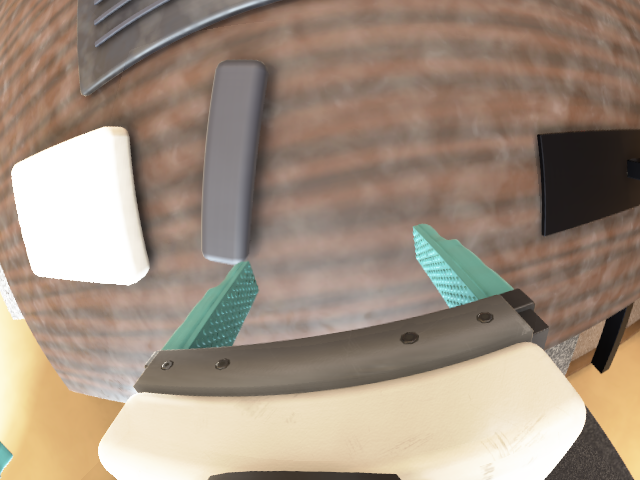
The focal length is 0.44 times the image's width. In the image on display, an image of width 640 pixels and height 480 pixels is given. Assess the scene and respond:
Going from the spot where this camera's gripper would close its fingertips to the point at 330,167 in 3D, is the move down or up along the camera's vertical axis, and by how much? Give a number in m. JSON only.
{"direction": "up", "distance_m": 0.082}

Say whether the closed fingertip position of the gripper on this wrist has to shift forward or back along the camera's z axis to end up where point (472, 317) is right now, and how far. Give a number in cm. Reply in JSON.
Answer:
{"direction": "back", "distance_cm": 12.2}

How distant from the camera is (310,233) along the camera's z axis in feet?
0.927

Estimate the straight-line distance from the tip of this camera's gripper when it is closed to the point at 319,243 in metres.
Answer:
0.101

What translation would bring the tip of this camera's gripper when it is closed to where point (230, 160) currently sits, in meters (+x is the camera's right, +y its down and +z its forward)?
(-0.087, -0.084, 0.048)

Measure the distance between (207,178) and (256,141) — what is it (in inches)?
2.21

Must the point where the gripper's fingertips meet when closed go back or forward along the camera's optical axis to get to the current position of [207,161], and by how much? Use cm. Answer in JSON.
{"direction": "forward", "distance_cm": 5.0}

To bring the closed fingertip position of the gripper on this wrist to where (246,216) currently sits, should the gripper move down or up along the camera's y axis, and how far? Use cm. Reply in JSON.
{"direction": "up", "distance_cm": 3.5}

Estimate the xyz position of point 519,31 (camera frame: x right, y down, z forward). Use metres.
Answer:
(0.222, -0.232, 0.195)

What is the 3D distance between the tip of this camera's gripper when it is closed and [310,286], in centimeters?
12.4

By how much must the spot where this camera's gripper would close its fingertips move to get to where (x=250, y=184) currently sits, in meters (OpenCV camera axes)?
(-0.072, -0.064, 0.063)

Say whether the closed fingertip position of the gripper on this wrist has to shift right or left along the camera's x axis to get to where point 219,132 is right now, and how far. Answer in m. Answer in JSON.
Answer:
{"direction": "left", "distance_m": 0.097}

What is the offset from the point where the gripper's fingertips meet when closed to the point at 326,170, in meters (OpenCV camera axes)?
(-0.002, -0.079, 0.077)

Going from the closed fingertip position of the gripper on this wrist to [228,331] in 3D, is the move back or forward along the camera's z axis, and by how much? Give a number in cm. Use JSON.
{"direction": "back", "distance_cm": 5.0}

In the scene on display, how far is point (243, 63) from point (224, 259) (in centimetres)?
18.5

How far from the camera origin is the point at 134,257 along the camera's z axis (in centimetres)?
26.6

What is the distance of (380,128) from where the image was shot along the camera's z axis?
0.246 m

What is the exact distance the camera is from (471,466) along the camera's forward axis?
2.9 cm

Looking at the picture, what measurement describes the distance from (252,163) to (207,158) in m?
0.042

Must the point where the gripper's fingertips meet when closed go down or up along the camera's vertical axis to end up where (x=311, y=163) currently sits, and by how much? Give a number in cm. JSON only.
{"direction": "up", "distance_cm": 8.6}
